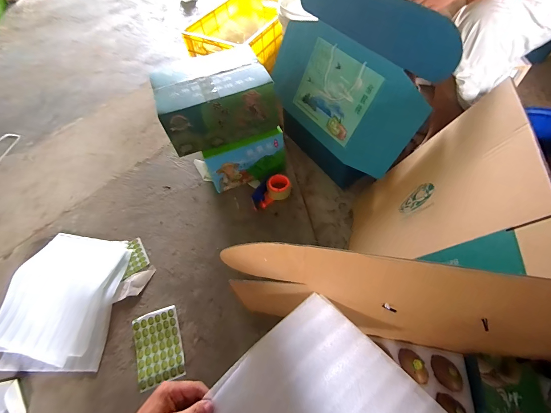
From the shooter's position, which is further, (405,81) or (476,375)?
(405,81)

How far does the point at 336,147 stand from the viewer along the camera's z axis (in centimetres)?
91.4

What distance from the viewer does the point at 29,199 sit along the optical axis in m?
1.04

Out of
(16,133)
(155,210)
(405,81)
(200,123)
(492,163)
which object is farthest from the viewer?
(16,133)

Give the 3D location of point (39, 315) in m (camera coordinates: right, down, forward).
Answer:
(-0.667, 0.308, 0.793)

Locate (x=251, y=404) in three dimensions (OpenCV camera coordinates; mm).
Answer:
(-36, 294, 415)

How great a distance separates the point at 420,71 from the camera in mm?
692

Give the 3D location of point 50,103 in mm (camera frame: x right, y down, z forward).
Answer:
(-1133, -522, 1413)

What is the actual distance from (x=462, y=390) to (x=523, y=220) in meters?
0.39

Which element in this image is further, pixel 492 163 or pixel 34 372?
pixel 34 372

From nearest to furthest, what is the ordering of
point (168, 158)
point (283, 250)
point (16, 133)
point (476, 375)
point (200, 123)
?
point (283, 250)
point (476, 375)
point (200, 123)
point (168, 158)
point (16, 133)

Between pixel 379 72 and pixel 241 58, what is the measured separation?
16.40 inches

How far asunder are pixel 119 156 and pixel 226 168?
21.10 inches

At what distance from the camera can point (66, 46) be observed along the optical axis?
1642 millimetres

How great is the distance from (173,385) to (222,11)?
142.8 cm

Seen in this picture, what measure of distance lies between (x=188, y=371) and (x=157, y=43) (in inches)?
62.83

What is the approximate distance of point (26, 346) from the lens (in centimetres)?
75.7

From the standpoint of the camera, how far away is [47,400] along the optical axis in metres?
0.70

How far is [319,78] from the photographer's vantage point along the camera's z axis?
0.92 m

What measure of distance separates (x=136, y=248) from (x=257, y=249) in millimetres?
748

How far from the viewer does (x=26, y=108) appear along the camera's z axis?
1.38 meters

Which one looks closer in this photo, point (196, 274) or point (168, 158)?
point (196, 274)

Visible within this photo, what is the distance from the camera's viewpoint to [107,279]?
841 millimetres
